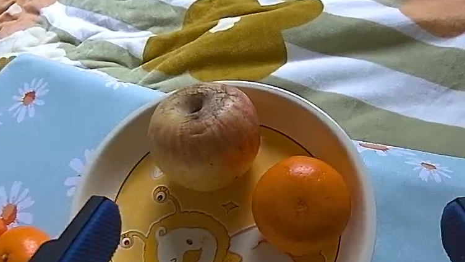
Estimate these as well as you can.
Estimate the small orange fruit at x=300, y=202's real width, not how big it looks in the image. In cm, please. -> 5.7 cm
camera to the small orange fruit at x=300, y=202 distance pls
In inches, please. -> 7.9 in
